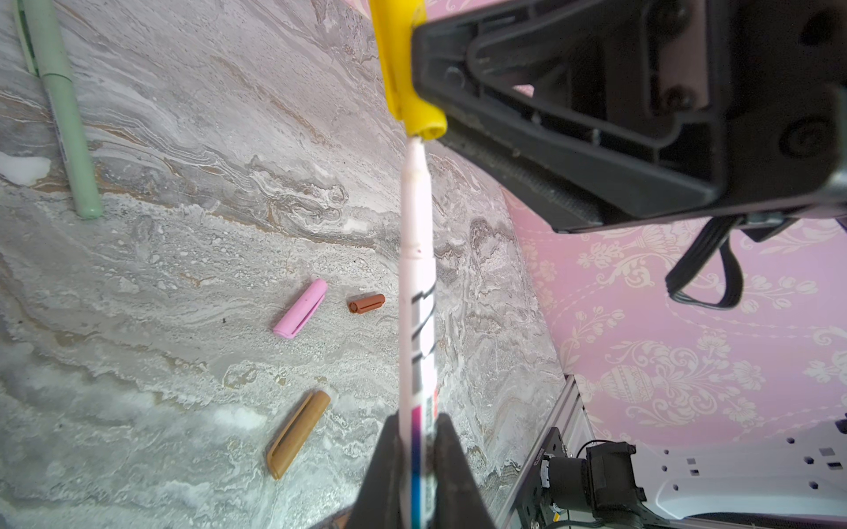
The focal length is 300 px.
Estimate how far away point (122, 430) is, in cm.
16.0
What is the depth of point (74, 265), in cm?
16.5
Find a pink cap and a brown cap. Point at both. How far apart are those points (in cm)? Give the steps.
Pink cap: pixel (298, 314), depth ≈ 24.1 cm
Brown cap: pixel (366, 303), depth ≈ 30.1 cm
Gap in the image plane ≈ 4.4 cm
Depth gap = 30.1 − 24.1 = 6.0 cm
Total distance = √(gap in the image plane² + depth gap²) = √(4.4² + 6.0²) = 7.4 cm
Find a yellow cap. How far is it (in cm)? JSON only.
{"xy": [425, 118], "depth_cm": 7.6}
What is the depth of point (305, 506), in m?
0.215
